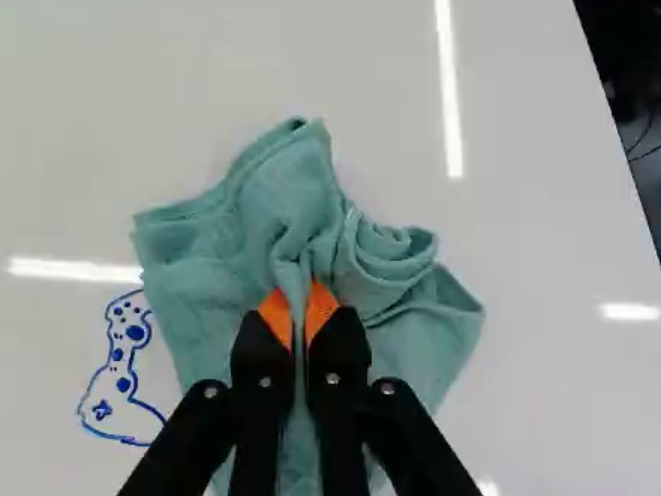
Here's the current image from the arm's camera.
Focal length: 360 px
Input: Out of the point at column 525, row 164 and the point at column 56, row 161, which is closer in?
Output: the point at column 56, row 161
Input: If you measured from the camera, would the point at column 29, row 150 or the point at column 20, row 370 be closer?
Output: the point at column 20, row 370
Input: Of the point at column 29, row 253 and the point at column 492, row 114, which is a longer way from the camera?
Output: the point at column 492, row 114
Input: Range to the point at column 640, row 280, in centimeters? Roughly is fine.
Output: 26 cm
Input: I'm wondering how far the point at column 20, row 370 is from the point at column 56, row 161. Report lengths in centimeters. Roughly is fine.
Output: 14 cm
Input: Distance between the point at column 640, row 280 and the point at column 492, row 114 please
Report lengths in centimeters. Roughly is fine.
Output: 15 cm
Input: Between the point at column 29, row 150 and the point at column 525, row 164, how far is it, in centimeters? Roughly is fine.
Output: 36 cm
